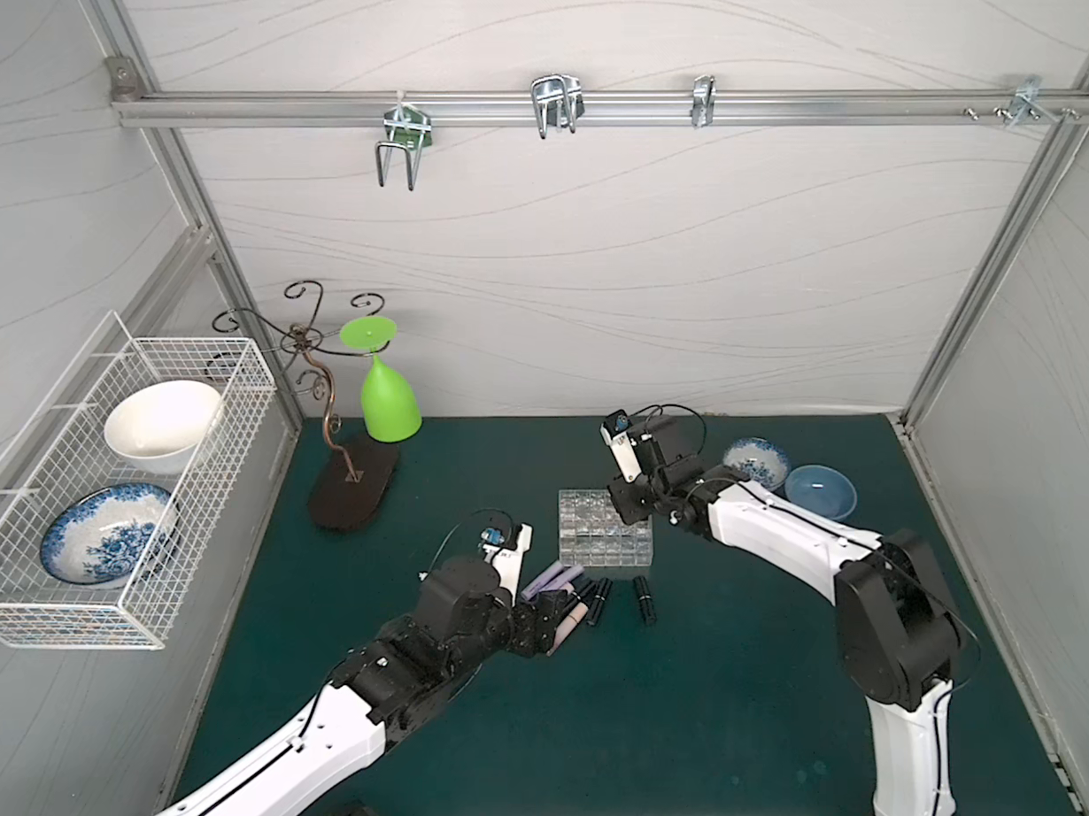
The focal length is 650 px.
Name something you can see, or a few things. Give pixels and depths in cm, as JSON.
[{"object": "dark metal cup stand", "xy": [348, 495], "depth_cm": 110.1}, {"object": "green plastic goblet", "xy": [391, 413], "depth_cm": 94.4}]
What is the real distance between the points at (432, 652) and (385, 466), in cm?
61.1
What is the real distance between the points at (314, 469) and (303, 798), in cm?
76.2
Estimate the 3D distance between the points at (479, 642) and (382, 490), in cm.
53.9
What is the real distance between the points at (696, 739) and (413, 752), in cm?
43.8
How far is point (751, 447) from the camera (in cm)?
113.6
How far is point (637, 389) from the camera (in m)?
1.23
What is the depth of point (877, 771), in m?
0.66
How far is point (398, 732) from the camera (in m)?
0.54
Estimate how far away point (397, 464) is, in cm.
115.7
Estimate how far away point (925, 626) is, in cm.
55.6
